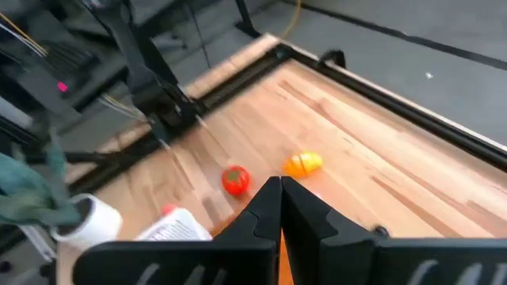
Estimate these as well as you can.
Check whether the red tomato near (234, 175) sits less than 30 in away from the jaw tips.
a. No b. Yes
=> b
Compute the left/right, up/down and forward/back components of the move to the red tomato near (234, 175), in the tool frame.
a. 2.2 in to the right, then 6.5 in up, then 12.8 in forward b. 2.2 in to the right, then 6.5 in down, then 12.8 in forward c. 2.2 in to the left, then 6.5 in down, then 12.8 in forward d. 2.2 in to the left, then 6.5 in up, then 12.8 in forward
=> c
